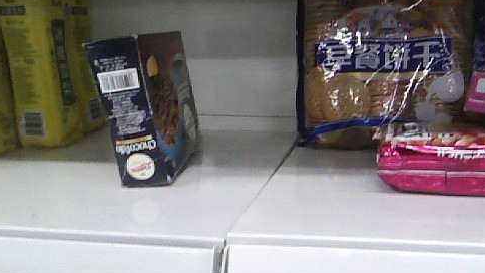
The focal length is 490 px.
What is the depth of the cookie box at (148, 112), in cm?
39.2
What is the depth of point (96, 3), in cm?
62.6
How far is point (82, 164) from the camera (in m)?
0.51
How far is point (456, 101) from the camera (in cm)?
50.2
